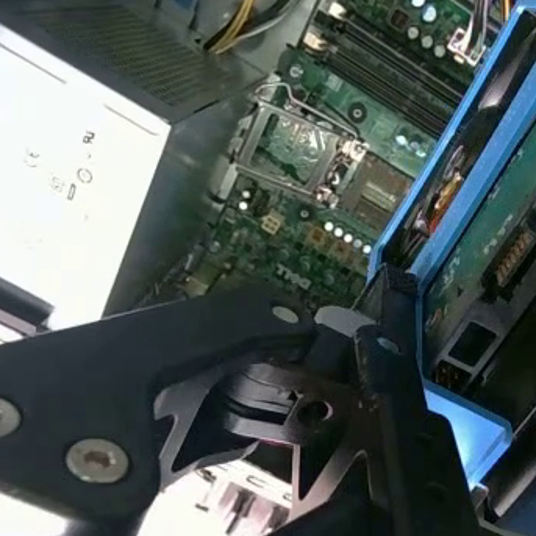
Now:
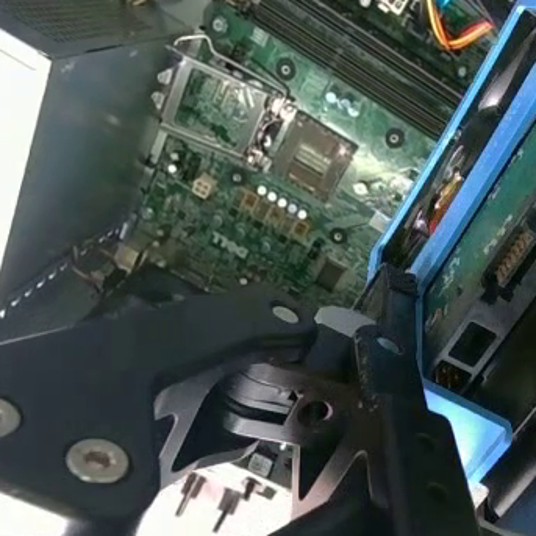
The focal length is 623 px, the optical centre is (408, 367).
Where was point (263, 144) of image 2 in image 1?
[332, 182]
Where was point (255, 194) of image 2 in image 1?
[322, 229]
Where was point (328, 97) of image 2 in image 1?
[398, 139]
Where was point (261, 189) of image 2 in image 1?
[328, 225]
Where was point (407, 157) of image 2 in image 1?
hidden
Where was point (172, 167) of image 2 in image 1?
[243, 204]
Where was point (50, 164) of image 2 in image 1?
[152, 215]
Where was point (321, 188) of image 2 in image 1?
hidden
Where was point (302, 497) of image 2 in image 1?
on the gripper
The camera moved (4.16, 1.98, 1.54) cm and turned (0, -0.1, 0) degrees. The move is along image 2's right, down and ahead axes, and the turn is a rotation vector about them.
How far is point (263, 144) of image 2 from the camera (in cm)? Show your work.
Same point in image 1: (332, 182)
Lens distortion: small
Without the rotation = (332, 182) rotated by (0, 0.1, 0) degrees = (333, 182)
Parallax in x = 333 − 263 = 70 px
Pixels from centre = 333 − 408 = -75 px
Depth = (focal length × move right − pixels from centre × move ahead) / parallax = (623 × 4.16 − (-75) × 1.54) / 70 = (2591.68 − (-115.5)) / 70 = 2707.18 / 70 = 38.7 cm
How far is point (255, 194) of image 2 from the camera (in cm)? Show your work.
Same point in image 1: (322, 229)
Lens distortion: small
Without the rotation = (322, 229) rotated by (0, 0.1, 0) degrees = (323, 229)
Parallax in x = 323 − 255 = 68 px
Pixels from centre = 323 − 408 = -85 px
Depth = (focal length × move right − pixels from centre × move ahead) / parallax = (623 × 4.16 − (-85) × 1.54) / 68 = (2591.68 − (-130.9)) / 68 = 2722.58 / 68 = 40.0 cm
